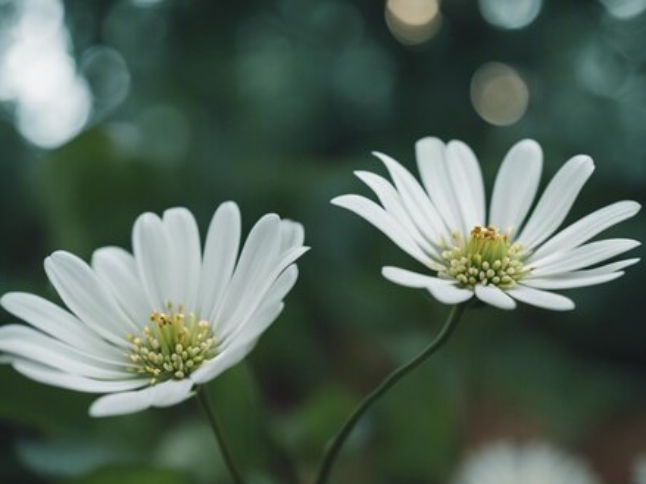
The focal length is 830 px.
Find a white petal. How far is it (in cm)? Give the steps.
Position in the image: (72, 380)
Opposite edges: (13, 368), (146, 384)
Apparent size = √((146 - 13)² + (384 - 368)²) = 134 px
True size ≈ 1.7 cm
Distance from the camera = focal length · true size / apparent size = 830 · 1.7 / 134 = 10.5 cm
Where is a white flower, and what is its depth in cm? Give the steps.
Position in the image: (155, 309)
Opposite edges: (2, 359), (305, 250)
Apparent size = √((305 - 2)² + (359 - 250)²) = 322 px
True size ≈ 4.9 cm
Distance from the camera = focal length · true size / apparent size = 830 · 4.9 / 322 = 12.6 cm
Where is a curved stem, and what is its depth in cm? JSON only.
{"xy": [228, 455], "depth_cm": 11.5}
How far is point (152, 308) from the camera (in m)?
0.132
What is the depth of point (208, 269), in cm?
12.9
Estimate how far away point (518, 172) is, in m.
0.130
